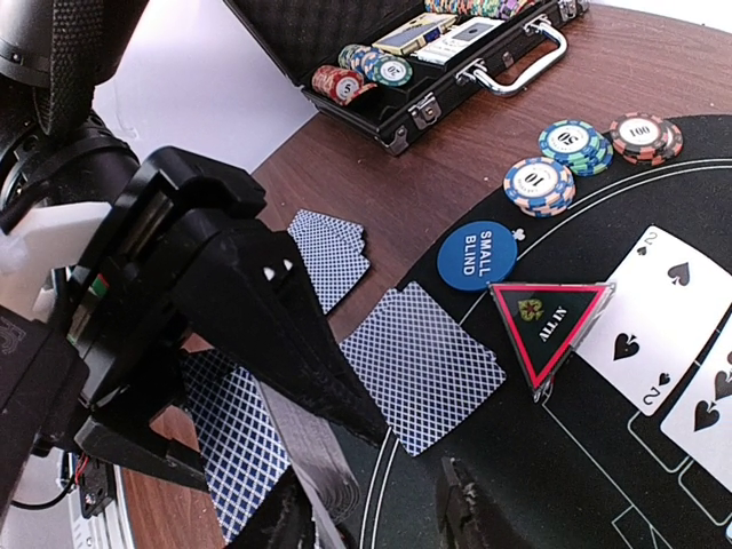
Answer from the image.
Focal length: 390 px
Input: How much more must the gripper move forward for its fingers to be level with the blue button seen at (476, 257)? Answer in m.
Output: Something like 0.143 m.
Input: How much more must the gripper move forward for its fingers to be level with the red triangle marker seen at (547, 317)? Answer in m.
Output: Something like 0.088 m.
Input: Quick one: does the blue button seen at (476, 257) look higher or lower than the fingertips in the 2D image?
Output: In the 2D image, the blue button seen at (476, 257) appears higher than the fingertips.
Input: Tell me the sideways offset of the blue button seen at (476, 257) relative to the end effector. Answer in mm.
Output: Something like 59 mm right.
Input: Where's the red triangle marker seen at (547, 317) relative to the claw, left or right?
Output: Confirmed: right.
